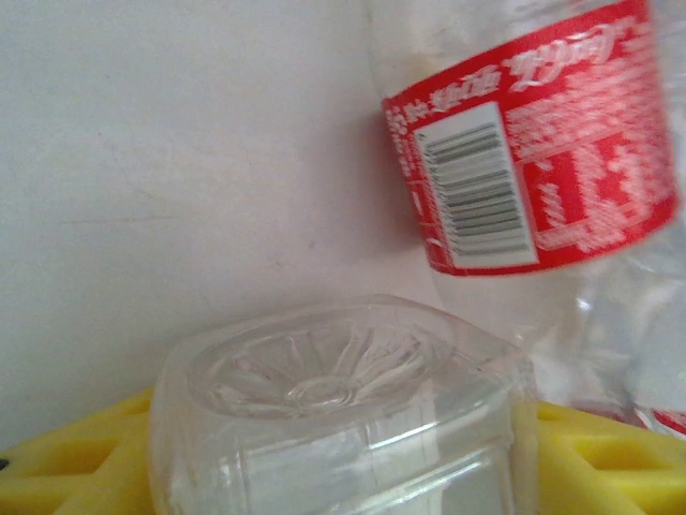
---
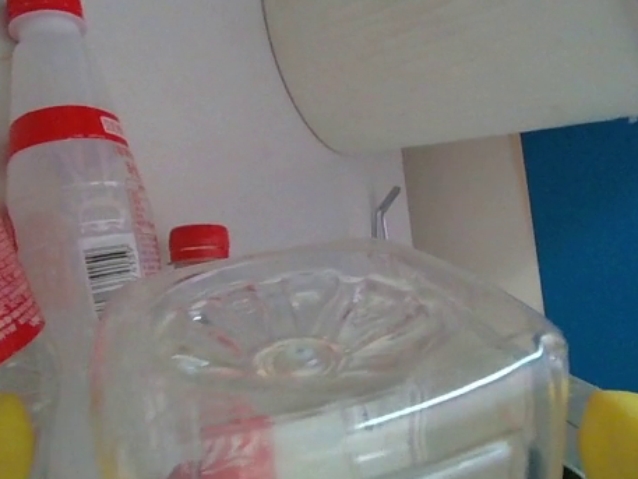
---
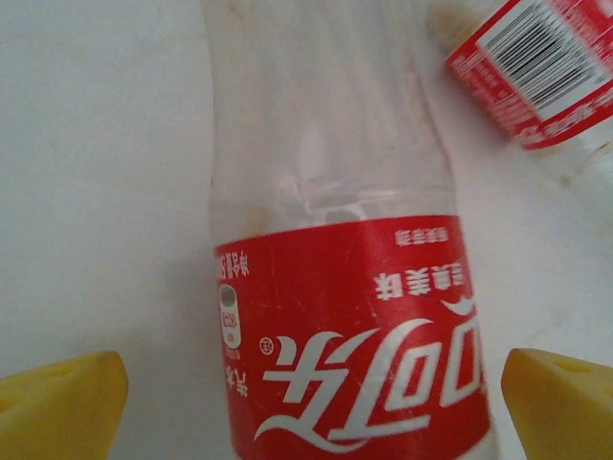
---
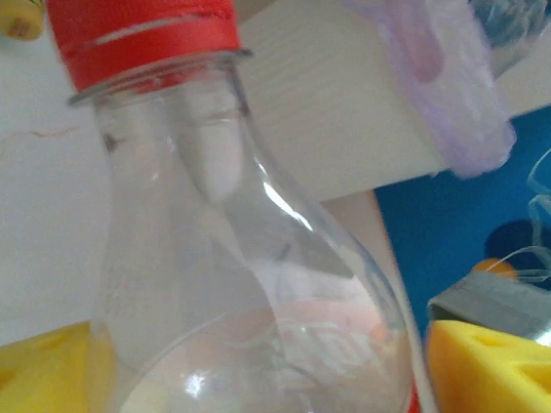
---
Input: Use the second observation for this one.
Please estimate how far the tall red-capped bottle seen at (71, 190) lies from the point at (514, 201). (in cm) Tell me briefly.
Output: Best guess: 57.5cm.
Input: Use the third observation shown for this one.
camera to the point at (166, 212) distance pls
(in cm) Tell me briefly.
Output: 11.8cm from the camera.
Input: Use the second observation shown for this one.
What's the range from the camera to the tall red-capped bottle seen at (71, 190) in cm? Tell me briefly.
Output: Approximately 19.6cm.
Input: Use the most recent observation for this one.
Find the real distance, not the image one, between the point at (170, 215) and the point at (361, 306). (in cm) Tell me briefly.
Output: roughly 4.3cm
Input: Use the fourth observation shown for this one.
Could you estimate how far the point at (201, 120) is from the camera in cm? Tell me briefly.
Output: Approximately 7.7cm.
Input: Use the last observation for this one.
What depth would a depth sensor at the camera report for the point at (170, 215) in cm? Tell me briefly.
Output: 7.9cm, roughly.
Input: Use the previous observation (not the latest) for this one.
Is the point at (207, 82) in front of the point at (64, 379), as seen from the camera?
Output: No.
